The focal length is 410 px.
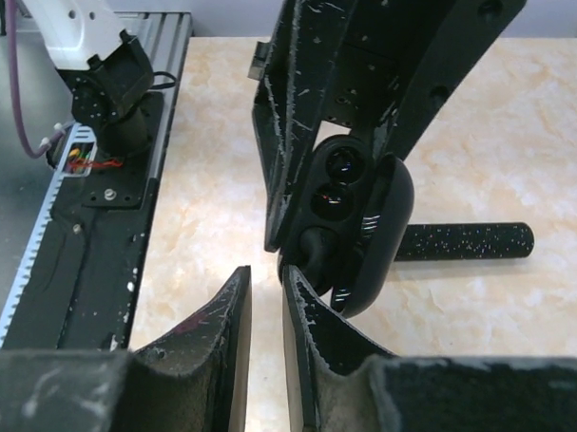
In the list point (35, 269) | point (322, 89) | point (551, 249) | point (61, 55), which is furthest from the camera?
point (551, 249)

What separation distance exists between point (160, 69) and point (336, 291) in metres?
0.571

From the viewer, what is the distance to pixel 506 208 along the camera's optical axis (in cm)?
49.5

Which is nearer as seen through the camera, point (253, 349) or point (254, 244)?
point (253, 349)

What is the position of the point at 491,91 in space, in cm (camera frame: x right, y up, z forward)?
(29.9, 18.3, 61.0)

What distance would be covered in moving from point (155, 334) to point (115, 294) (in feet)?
0.206

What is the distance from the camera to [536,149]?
54.8 cm

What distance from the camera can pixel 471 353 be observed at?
40.0cm

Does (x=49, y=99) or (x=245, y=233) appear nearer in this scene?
(x=245, y=233)

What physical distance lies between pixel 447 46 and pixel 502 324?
357 millimetres

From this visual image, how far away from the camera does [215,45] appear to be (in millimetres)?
661

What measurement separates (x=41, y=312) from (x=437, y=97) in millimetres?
418

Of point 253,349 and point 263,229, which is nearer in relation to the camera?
point 253,349

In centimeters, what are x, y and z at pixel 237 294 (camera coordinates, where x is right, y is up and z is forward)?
(-1.4, -2.1, 11.0)

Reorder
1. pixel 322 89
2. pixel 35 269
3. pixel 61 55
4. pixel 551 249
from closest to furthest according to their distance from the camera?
1. pixel 322 89
2. pixel 61 55
3. pixel 35 269
4. pixel 551 249

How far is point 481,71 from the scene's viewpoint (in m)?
0.635

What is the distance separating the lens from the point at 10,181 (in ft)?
1.627

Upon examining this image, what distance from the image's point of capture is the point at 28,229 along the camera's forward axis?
459 mm

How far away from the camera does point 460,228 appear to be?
435 millimetres

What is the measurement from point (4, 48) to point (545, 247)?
81.9 cm

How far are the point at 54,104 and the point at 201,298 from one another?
37.2 cm

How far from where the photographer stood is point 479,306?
0.426m

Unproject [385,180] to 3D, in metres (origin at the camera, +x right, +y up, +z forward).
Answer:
(0.035, 0.013, 0.149)
